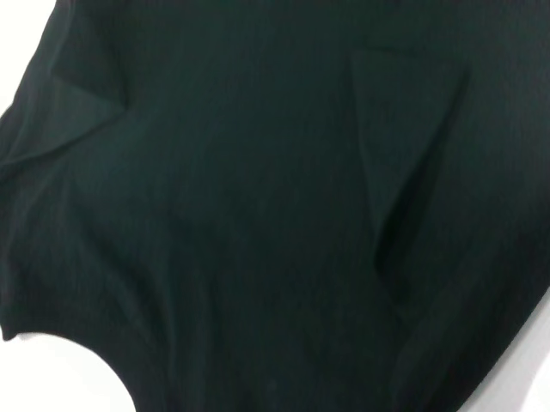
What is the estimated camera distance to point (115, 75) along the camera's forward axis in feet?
1.334

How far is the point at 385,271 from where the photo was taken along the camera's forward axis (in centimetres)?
25.3

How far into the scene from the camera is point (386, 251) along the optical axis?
25.4 cm

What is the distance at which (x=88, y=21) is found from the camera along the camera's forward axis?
0.434m
